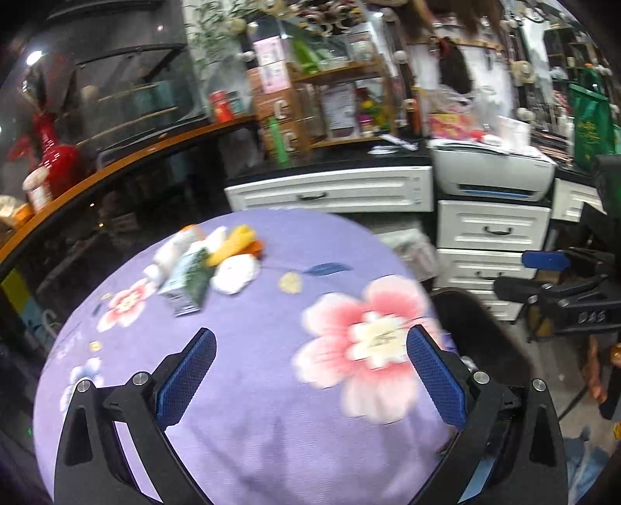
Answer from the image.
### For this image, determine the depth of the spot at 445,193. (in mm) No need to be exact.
623 mm.

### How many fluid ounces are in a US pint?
A US pint holds 16 US fluid ounces.

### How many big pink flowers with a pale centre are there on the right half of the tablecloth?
There is one big pink flower on that side.

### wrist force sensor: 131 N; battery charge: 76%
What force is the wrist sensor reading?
131 N

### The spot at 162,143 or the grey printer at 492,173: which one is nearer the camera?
The grey printer at 492,173.

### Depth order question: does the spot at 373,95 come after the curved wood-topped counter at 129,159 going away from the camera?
Yes.

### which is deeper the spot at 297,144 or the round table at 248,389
The spot at 297,144.

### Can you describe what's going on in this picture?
A gripper with blue-padded fingers is held over a round table with a purple floral cloth, with a small pile of items on it and cluttered counters, white drawers and shelves behind.

